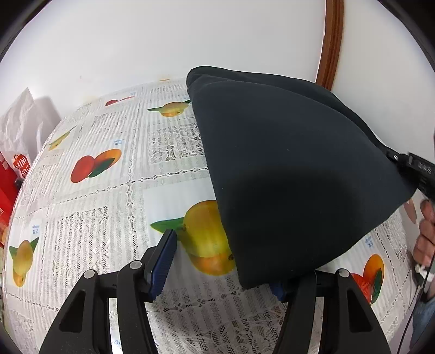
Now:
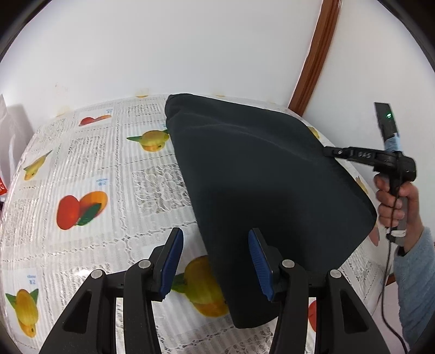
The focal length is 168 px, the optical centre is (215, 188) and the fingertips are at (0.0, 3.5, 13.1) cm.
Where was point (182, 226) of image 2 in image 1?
[190, 172]
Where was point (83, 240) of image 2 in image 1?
[90, 188]
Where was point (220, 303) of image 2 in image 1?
[224, 258]
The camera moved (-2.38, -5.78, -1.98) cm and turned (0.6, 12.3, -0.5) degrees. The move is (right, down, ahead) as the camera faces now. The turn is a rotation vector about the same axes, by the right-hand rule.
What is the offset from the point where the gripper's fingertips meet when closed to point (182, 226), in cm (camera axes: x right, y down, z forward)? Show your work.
In image 1: (190, 172)
Lens distortion: small
With the camera's turn undone = (190, 172) rotated by (-0.6, -12.3, 0.5) degrees = (151, 173)
Disparity in y = 173 − 226 = -53 px
Pixels from centre = 173 − 188 = -15 px
Depth = (focal length × move down − pixels from centre × move ahead) / disparity = (168 × (-5.78) − (-15) × (-1.98)) / (-53) = (-971.04 − 29.7) / (-53) = -1000.74 / (-53) = 18.9 cm
Right of the camera ≈ -3.9 cm
Down from the camera ≈ 4.5 cm
Offset = (right, down, depth) − fingertips = (-3.9, 4.5, 18.9) − (0.0, 3.5, 13.1) = (-3.9, 1.0, 5.8) cm
Between the fingers? no
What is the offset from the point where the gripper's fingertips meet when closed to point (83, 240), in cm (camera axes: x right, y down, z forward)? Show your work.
In image 1: (90, 188)
Lens distortion: large, but it mostly cancels out here
With the camera's turn undone = (90, 188) rotated by (-0.6, -12.3, 0.5) degrees = (22, 188)
Disparity in x = 22 − 83 = -61 px
Pixels from centre = 22 − 215 = -193 px
Depth = (focal length × move right − pixels from centre × move ahead) / disparity = (168 × (-2.38) − (-193) × (-1.98)) / (-61) = (-399.84 − 382.14) / (-61) = -781.98 / (-61) = 12.8 cm
Right of the camera ≈ -13.8 cm
Down from the camera ≈ 5.4 cm
Offset = (right, down, depth) − fingertips = (-13.8, 5.4, 12.8) − (0.0, 3.5, 13.1) = (-13.8, 1.9, -0.3) cm
Between the fingers? no
